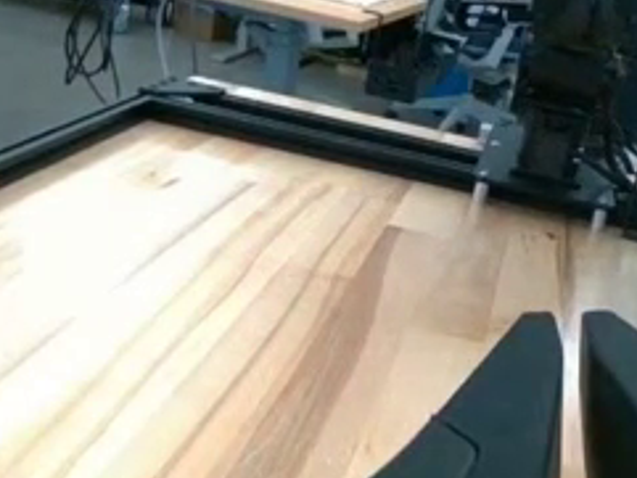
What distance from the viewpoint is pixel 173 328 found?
485 millimetres

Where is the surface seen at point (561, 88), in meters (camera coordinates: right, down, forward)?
(0.205, -0.128, 0.700)

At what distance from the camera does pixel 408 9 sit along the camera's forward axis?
7.149 feet

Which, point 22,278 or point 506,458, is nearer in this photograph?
point 506,458

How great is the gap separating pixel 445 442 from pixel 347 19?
1.954 metres

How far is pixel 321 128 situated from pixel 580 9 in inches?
13.74

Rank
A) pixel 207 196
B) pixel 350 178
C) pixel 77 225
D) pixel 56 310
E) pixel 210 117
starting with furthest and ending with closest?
1. pixel 210 117
2. pixel 350 178
3. pixel 207 196
4. pixel 77 225
5. pixel 56 310

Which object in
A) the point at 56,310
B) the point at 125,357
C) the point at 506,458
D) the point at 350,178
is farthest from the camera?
the point at 350,178

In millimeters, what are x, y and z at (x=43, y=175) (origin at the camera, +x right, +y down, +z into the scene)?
(-191, -46, 662)

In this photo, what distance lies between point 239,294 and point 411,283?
115 millimetres

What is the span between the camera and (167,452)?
38.9cm

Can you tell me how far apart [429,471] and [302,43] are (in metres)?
2.443

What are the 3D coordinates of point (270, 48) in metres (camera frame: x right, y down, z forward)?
(-0.126, -0.545, 2.504)

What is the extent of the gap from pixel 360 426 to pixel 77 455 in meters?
0.123

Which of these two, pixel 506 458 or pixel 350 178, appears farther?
pixel 350 178

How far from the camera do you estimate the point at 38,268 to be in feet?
1.749

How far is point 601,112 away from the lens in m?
0.707

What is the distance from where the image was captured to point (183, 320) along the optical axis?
0.492 metres

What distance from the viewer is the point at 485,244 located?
645 millimetres

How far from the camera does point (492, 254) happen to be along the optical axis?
2.068 ft

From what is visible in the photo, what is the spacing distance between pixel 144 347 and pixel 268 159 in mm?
323

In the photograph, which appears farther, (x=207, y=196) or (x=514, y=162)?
(x=514, y=162)

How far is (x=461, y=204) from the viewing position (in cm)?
71.9
